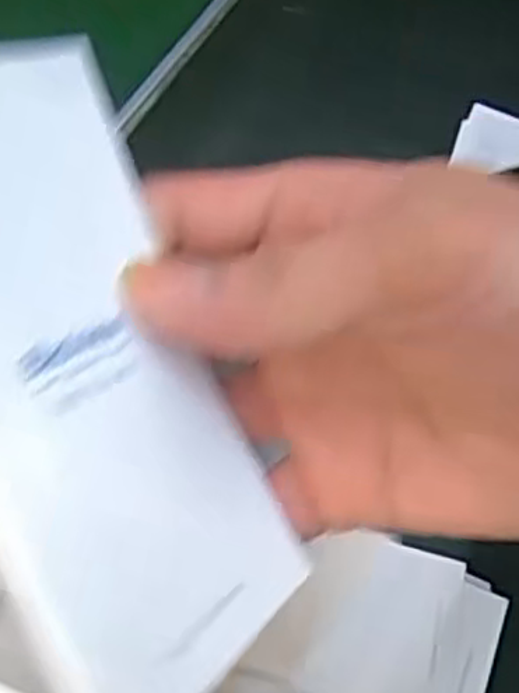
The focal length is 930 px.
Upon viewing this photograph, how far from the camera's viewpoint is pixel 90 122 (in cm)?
18.1

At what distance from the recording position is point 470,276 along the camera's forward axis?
0.563 ft

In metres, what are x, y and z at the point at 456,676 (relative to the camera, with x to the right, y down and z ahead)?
(0.070, 0.118, 0.348)

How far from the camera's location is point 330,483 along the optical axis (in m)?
0.20

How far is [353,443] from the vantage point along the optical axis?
0.674ft

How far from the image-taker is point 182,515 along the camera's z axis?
7.03 inches

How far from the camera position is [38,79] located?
174 mm

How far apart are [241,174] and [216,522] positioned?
0.07m

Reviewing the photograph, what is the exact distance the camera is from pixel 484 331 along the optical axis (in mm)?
173

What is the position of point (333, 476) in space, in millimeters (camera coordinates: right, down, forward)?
(16, 28, 205)

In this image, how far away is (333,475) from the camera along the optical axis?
0.20 metres

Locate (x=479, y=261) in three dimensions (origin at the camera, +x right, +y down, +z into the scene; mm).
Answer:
(40, -16, 171)

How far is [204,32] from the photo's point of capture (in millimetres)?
534

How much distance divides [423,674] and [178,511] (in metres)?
0.20
